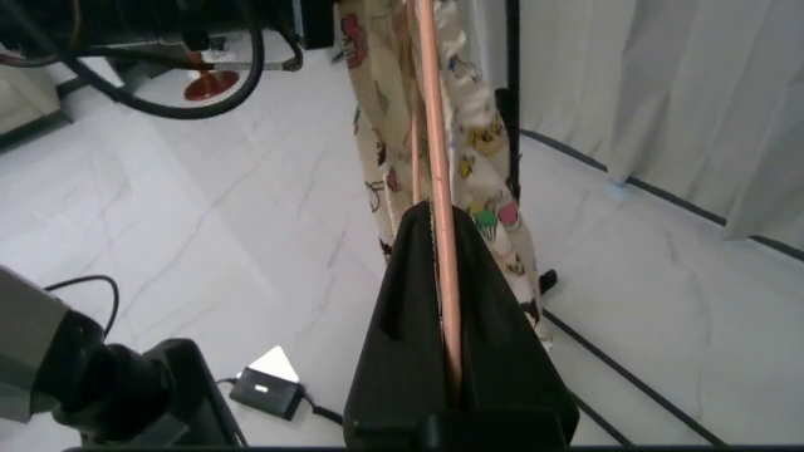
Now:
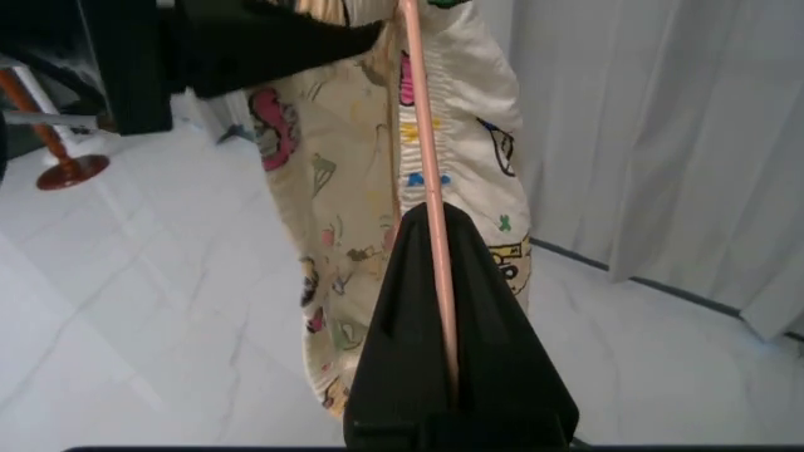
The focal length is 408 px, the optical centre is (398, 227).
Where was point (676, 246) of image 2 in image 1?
out of view
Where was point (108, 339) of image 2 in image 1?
[234, 231]
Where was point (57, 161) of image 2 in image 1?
[199, 75]
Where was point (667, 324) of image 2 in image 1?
[787, 294]
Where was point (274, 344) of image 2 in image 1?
[366, 254]
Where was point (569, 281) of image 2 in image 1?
[675, 233]
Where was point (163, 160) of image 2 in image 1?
[283, 77]
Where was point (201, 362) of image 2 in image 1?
[305, 259]
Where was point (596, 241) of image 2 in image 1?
[717, 193]
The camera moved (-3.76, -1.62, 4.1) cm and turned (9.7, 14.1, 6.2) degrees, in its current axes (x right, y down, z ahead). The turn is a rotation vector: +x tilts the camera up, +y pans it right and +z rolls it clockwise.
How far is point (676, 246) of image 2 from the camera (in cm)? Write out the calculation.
In image 1: out of view, so can't triangulate
Depth by eye ~ 125.3 cm
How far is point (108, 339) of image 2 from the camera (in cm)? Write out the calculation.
In image 1: (234, 231)
Lens distortion: small
With the camera's turn undone = (234, 231) rotated by (-9.7, -14.1, -6.2) degrees = (102, 334)
Disparity in x = 102 - 108 = -6 px, too small to triangulate
Depth by eye ~ 144.5 cm
